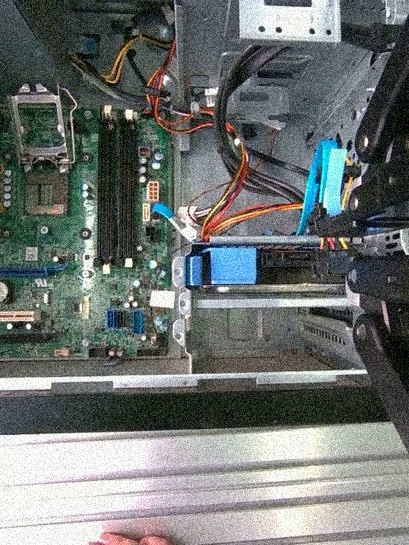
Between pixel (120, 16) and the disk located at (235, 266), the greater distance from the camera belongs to pixel (120, 16).
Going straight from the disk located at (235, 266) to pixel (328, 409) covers 92 millimeters.
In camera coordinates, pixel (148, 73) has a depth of 347 millimeters.
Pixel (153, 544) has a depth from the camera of 322 millimeters.
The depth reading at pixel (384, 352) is 95 millimeters.
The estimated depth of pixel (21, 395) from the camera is 170 millimeters.
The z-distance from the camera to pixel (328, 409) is 177 millimeters.
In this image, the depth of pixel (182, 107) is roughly 320 millimeters.
